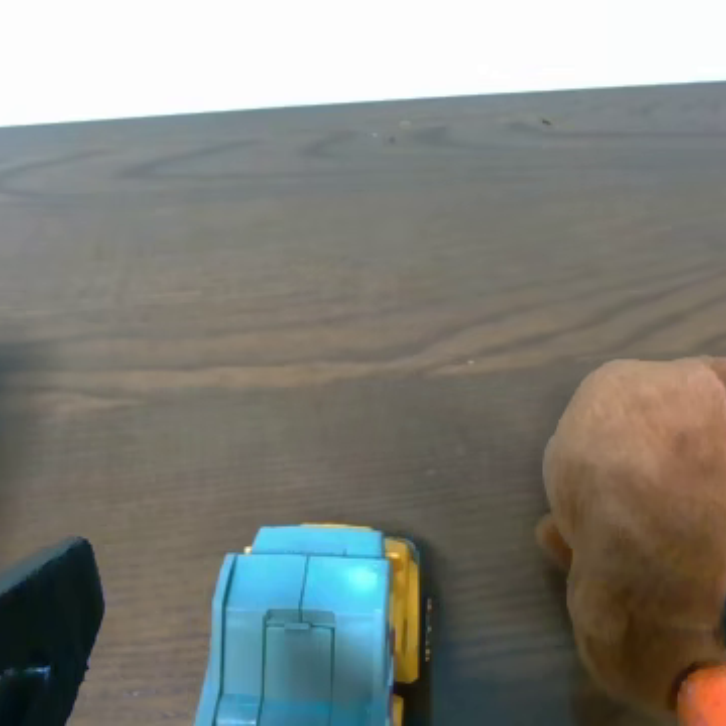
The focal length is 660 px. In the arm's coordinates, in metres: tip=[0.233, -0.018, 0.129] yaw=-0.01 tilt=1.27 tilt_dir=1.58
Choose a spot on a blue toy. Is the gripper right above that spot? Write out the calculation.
Blue toy: at (317, 601)
Going straight down, the gripper lands: below the picture
Gap right in the picture ≈ -0.026 m
Gap up in the picture ≈ 0.033 m
Picture right, in the arm's axes = (cos(yaw), sin(yaw)) = (cos(-0.01), sin(-0.01)) = (1.000, -0.010)
Picture up, in the arm's axes = (-sin(yaw), cos(yaw)) = (0.010, 1.000)
Move = gap right * picture right + gap up * picture up = -0.026 * (1.000, -0.010) + 0.033 * (0.010, 1.000) = (-0.026, 0.033) m
Target = tip + move = (0.233, -0.018) + (-0.026, 0.033) = (0.207, 0.015) m
Length of the move = sqrt((-0.026)^2 + 0.033^2) = 0.042 m
Lined up (within 0.02 m)? 0.042 >= 0.02, so no
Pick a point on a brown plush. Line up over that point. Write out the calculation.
Brown plush: at (680, 485)
Going straight down, the gripper lands: below the picture
Gap right in the picture ≈ 0.072 m
Gap up in the picture ≈ 0.067 m
Picture right, in the arm's axes = (cos(yaw), sin(yaw)) = (cos(-0.01), sin(-0.01)) = (1.000, -0.010)
Picture up, in the arm's axes = (-sin(yaw), cos(yaw)) = (0.010, 1.000)
Move = gap right * picture right + gap up * picture up = 0.072 * (1.000, -0.010) + 0.067 * (0.010, 1.000) = (0.073, 0.066) m
Target = tip + move = (0.233, -0.018) + (0.073, 0.066) = (0.306, 0.048) m
Length of the move = sqrt(0.073^2 + 0.066^2) = 0.098 m
Already lined up (within 0.02 m)? 0.098 >= 0.02, so no
